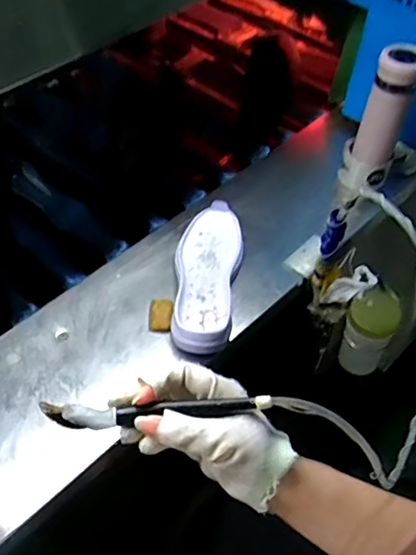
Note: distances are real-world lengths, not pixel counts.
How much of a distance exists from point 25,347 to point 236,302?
0.308 metres

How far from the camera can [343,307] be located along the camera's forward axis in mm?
861

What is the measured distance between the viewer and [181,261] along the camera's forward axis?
2.669ft

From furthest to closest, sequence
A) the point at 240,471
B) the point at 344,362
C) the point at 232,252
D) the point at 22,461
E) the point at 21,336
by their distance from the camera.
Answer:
the point at 344,362 → the point at 232,252 → the point at 21,336 → the point at 22,461 → the point at 240,471

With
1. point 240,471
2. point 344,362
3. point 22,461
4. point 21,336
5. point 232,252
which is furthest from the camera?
point 344,362

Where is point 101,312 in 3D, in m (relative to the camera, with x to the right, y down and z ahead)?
(-0.156, 0.051, 0.768)

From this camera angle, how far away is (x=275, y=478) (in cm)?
36.5

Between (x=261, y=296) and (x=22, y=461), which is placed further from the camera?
(x=261, y=296)

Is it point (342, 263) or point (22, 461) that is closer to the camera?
point (22, 461)

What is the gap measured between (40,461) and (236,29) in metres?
1.214

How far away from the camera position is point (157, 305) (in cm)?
76.9

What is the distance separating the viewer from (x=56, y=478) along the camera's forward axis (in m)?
0.598

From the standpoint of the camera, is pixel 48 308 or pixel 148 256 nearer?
pixel 48 308

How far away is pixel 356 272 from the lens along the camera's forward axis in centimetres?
86.3

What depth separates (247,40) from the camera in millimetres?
1337

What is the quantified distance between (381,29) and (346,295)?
46.8 cm

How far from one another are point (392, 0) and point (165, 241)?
53.0cm

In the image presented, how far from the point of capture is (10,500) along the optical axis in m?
0.582

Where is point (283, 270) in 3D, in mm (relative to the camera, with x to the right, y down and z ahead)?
(116, -10, 835)

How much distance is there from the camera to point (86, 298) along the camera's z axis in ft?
2.582

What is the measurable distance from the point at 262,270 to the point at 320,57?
0.753 m

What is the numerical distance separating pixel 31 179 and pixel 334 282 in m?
0.598

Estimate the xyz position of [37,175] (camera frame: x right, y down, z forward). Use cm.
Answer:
(-32.9, -19.5, 102.0)
